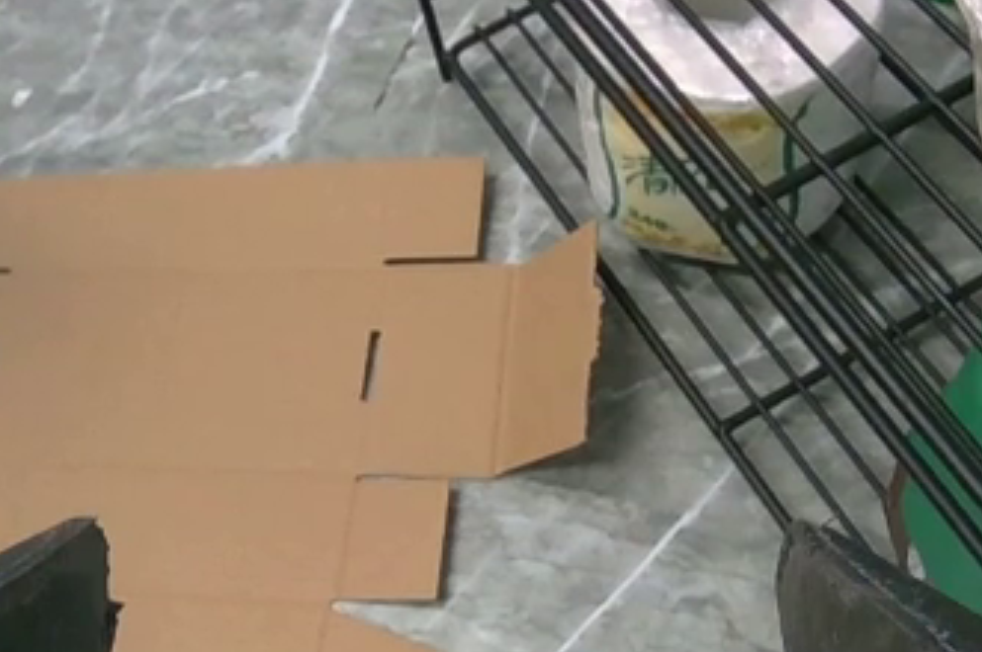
fingertip distance (the toilet paper roll near <760, 37>) - 262 millimeters
fingertip distance (the paper box near <149, 472>) - 335 millimeters
